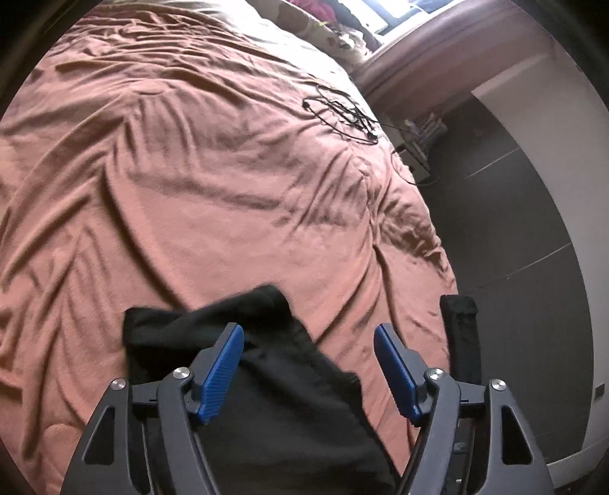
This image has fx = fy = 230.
What depth would a depth sensor at the camera report for pixel (410, 142)? [millimeters] Just the number. -> 1209
Tell me how far into the scene pixel (410, 109) sits, measured from the camera. [millimeters] Just the number. -> 1222
Give the pixel coordinates of the wrinkled bed cover. -> (190, 171)
